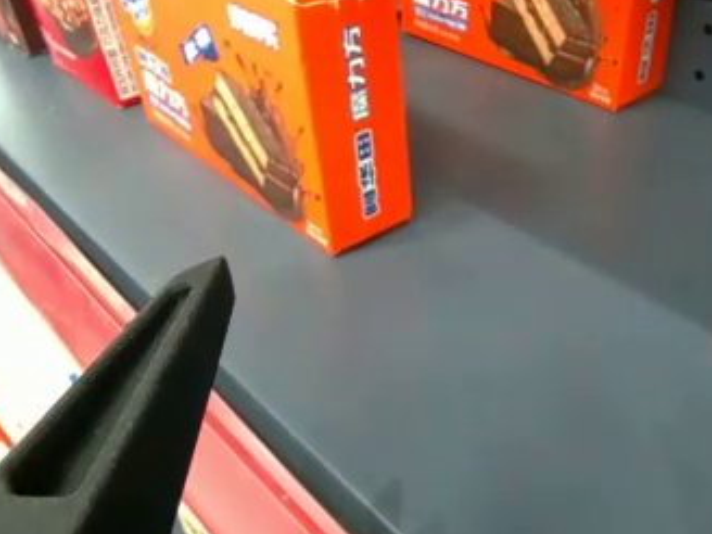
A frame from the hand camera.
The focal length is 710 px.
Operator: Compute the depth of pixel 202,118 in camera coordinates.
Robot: 0.351m
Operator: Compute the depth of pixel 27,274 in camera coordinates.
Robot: 0.365m
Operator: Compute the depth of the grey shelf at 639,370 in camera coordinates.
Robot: 0.247m
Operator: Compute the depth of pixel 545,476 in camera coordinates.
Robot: 0.217m
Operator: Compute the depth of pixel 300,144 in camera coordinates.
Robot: 0.285m
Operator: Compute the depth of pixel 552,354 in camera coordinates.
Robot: 0.256m
